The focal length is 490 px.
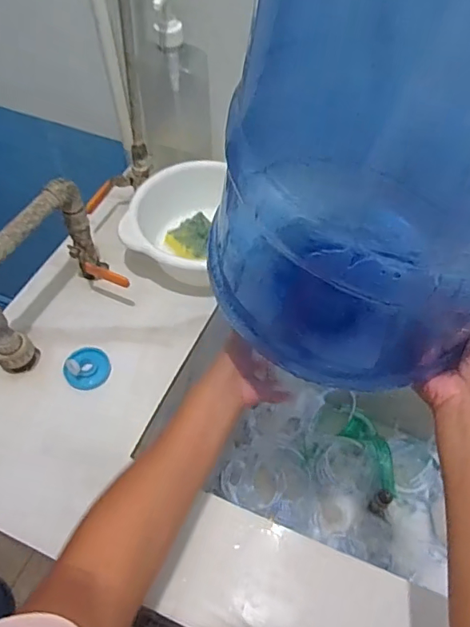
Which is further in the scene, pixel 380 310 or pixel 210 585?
pixel 210 585

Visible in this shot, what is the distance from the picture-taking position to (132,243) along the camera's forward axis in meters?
0.630

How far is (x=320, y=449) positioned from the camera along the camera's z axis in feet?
3.154

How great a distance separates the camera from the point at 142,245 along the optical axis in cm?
63.1

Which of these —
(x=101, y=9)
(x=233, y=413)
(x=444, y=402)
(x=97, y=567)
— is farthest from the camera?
(x=101, y=9)

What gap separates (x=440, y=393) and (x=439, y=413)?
17mm

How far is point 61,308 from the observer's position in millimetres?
690

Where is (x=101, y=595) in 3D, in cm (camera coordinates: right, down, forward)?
(-9.3, 19.8, 32.1)

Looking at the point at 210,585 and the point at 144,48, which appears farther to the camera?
the point at 144,48

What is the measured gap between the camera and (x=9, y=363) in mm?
601

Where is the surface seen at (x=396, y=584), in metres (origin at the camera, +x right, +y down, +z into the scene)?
(0.167, 0.281, 0.476)

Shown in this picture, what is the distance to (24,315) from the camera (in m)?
0.674

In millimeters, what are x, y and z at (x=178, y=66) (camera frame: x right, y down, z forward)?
(-75, -321, 683)

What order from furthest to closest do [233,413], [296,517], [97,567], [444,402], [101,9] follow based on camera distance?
[296,517], [101,9], [233,413], [444,402], [97,567]

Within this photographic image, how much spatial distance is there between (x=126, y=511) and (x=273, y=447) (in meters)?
0.598

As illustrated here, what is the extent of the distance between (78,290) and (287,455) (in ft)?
1.704

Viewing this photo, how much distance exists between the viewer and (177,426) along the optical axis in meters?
0.437

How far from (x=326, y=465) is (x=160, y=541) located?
61.9 cm

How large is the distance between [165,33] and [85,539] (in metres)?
0.594

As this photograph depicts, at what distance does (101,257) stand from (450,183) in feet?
1.761

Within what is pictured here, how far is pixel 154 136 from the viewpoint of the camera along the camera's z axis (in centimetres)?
81.6

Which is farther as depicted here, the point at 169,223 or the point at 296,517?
the point at 296,517

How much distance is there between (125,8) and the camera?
57.5 centimetres
